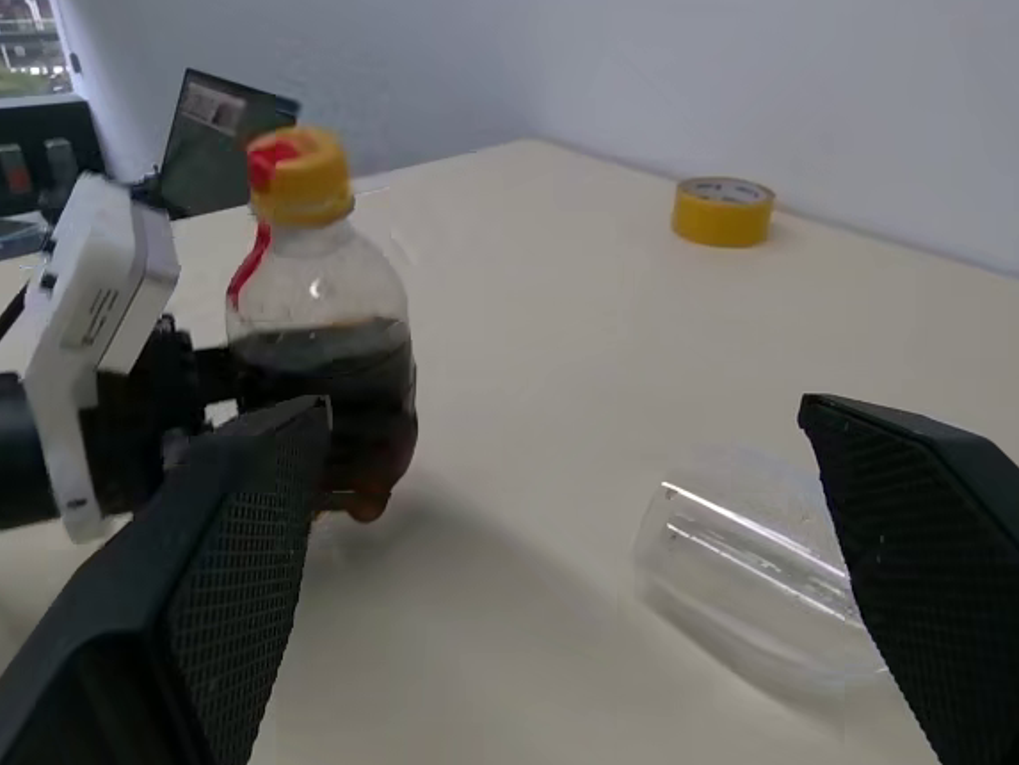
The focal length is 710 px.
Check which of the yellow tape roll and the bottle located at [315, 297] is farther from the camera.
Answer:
the yellow tape roll
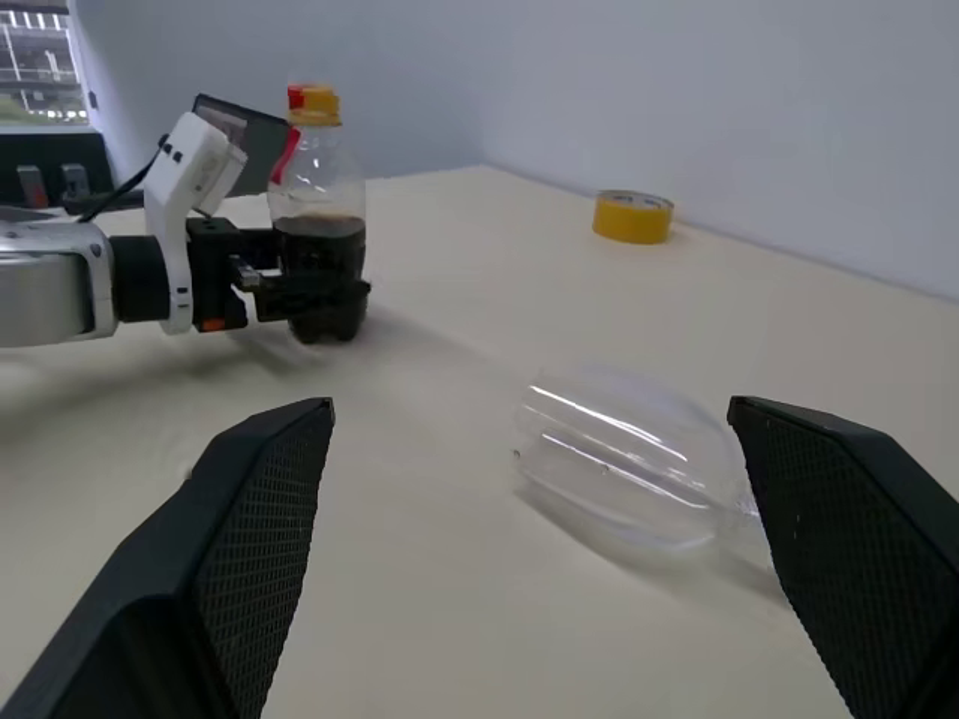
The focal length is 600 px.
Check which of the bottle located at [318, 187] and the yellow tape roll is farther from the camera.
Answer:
the yellow tape roll
